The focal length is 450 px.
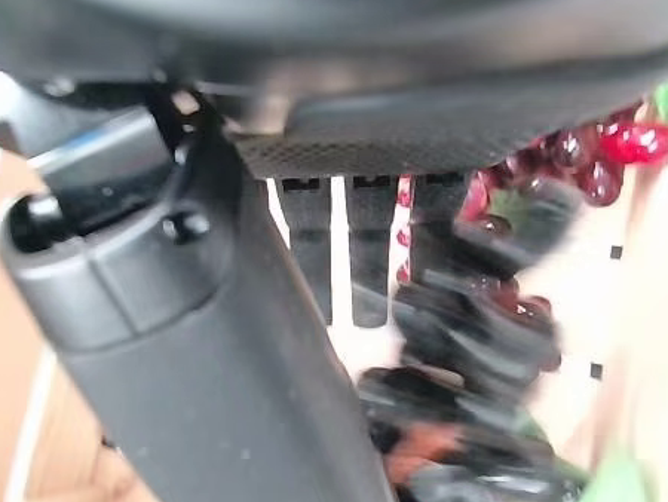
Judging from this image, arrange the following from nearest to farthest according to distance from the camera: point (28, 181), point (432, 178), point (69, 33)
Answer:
point (69, 33) → point (432, 178) → point (28, 181)

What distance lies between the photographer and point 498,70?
0.050 m

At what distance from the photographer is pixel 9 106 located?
0.163 feet

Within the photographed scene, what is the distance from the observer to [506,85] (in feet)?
0.171

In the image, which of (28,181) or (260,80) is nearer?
(260,80)

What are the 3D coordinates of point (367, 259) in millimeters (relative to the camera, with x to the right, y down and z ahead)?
(11, 3, 147)

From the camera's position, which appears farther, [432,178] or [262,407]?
[432,178]

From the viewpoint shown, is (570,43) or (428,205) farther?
(428,205)

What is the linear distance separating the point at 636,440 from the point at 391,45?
210 mm

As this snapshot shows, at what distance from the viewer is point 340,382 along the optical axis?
73mm

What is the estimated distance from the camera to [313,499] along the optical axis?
0.067 m

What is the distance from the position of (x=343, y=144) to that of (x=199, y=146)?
0.035m

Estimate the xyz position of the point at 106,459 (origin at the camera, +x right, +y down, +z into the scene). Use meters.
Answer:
(-0.164, 0.150, 0.301)

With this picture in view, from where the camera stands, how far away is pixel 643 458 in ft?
0.577

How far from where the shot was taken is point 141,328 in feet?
0.166

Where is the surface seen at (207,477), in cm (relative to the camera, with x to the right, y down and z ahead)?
(-1.8, 3.2, 6.0)

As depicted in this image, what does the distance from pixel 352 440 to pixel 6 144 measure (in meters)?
0.064

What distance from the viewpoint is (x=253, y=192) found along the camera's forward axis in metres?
0.062

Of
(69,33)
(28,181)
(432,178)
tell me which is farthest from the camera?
(28,181)

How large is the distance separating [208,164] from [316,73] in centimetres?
1.6

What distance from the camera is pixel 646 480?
0.547 feet

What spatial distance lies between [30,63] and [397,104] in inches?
1.52
